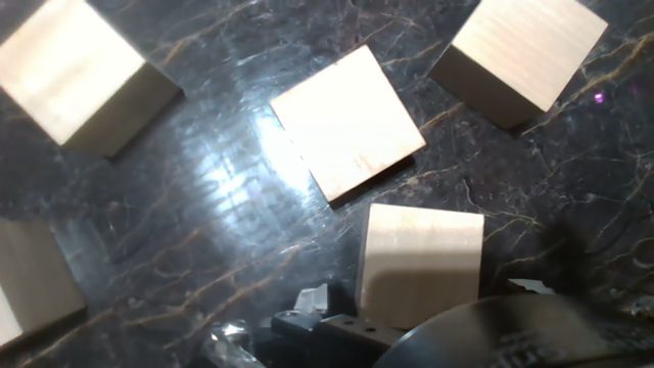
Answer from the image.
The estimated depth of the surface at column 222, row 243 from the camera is 287 mm.
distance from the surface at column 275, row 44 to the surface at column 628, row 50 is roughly 228 mm
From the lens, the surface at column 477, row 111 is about 294 mm away.
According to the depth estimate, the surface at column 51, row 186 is 287 mm from the camera.
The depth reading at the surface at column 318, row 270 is 287 mm.
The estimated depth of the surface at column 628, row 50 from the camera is 299 mm.
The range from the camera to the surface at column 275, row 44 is 295 mm.
